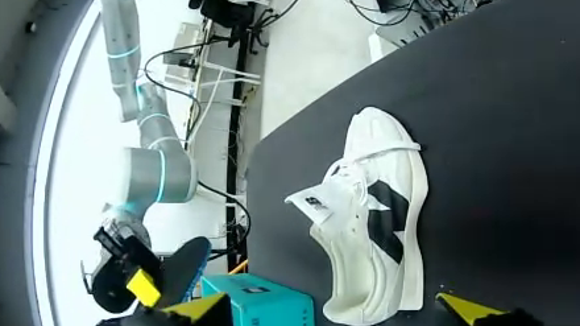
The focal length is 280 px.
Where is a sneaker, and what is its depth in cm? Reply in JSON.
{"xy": [365, 206], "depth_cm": 31.9}
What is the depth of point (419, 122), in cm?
35.5
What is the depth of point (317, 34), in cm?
201.6
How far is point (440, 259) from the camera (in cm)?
32.1
